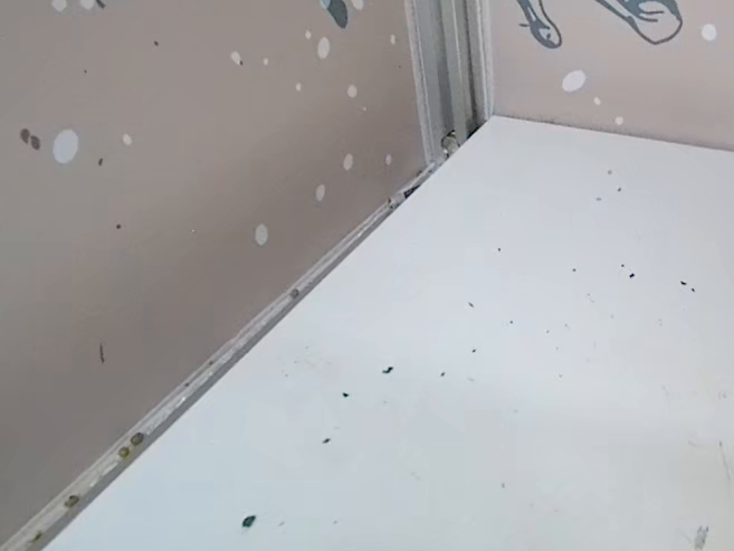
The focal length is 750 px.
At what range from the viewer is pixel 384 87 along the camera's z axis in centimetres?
51.3

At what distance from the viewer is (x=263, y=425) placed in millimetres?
317

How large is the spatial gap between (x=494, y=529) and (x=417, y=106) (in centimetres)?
34.8

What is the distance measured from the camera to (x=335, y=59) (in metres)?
0.467

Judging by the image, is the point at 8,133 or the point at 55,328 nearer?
the point at 8,133

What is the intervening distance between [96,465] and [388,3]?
0.293 meters

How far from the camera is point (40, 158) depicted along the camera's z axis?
13.47 inches

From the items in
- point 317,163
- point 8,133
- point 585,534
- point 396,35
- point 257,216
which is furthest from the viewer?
point 396,35

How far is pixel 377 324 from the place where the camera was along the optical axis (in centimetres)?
35.2

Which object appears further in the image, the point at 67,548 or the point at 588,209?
the point at 588,209

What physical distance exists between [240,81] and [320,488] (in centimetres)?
21.3

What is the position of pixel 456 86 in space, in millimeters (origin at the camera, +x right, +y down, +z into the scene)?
(63, -123, 528)

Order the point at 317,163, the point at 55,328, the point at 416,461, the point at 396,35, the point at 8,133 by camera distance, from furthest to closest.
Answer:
the point at 396,35
the point at 317,163
the point at 55,328
the point at 8,133
the point at 416,461

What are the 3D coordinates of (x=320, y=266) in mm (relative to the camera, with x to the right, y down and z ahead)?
(-23, -6, 488)

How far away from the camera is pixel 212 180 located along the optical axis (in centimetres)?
41.3

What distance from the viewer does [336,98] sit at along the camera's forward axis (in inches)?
18.77

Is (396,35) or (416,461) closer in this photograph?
(416,461)

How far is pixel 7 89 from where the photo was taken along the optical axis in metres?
0.328

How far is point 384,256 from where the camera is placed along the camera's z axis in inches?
15.55

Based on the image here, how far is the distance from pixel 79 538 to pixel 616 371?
19.4 centimetres

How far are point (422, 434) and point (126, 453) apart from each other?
0.522 ft

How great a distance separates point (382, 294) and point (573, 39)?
9.43 inches

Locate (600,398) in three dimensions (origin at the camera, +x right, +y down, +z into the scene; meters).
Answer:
(0.091, 0.046, 0.288)
